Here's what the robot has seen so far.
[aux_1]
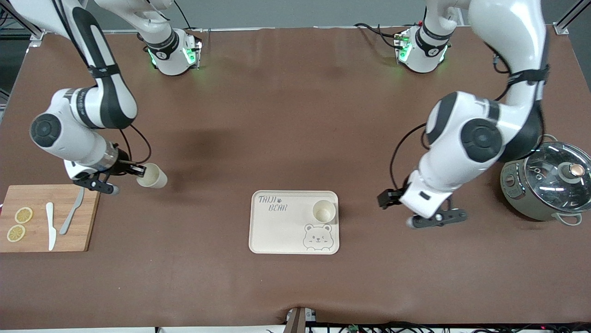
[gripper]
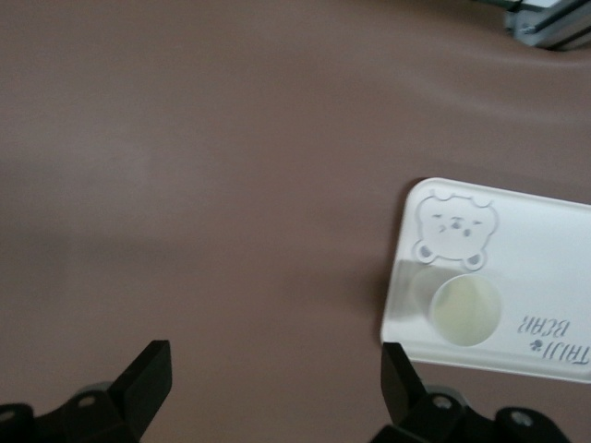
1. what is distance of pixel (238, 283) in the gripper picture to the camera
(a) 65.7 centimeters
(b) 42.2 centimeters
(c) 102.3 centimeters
b
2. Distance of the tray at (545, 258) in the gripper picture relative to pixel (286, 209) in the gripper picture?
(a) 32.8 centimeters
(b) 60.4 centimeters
a
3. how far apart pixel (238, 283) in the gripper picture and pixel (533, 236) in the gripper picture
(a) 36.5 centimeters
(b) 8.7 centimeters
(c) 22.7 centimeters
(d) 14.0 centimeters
a
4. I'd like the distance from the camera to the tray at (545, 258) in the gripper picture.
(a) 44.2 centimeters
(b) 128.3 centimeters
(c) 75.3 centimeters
a
